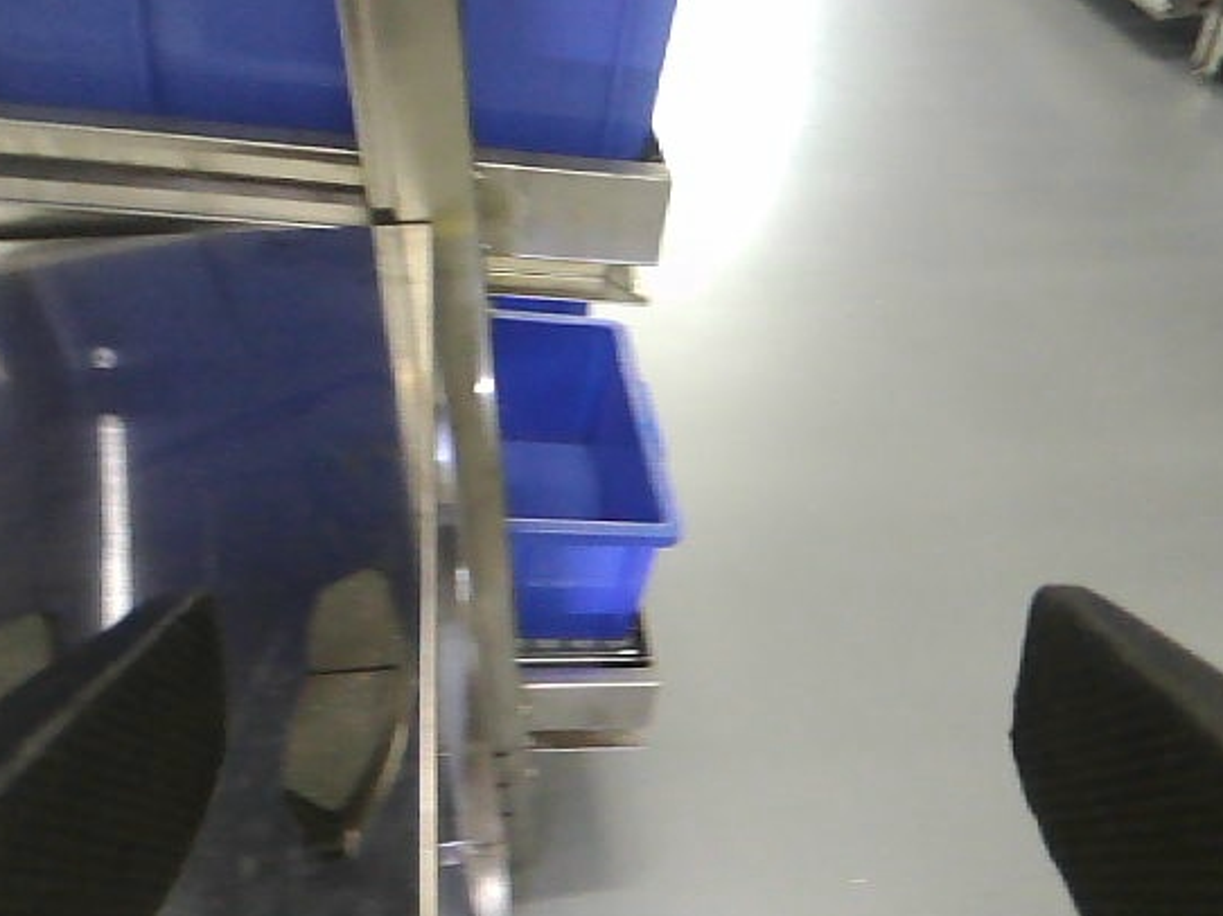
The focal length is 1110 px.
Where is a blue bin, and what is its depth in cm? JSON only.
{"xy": [590, 499], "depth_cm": 132.8}
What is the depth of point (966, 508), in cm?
163.3
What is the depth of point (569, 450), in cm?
139.4
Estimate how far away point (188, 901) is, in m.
0.343
